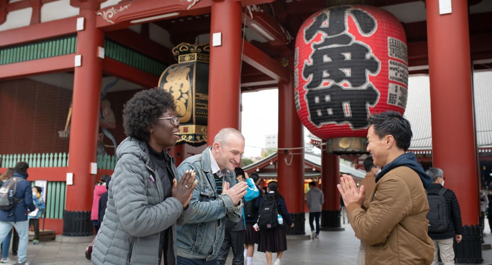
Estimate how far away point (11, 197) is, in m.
6.180
